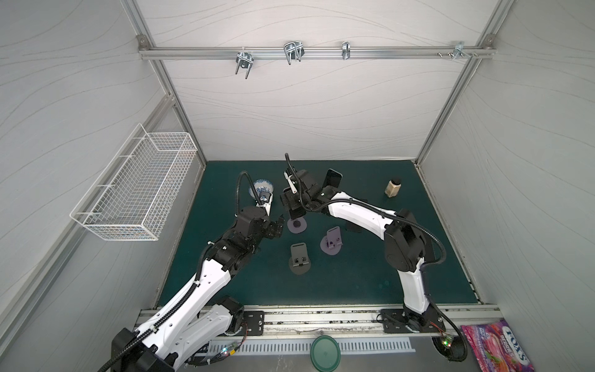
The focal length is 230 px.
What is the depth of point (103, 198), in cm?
60.3
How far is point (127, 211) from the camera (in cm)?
66.3
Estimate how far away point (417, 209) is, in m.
1.053
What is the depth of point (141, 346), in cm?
38.8
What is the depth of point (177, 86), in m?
0.942
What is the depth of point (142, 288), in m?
0.788
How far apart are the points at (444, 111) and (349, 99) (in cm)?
44.0
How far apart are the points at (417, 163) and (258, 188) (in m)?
0.885
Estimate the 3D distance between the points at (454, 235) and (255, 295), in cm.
88.8
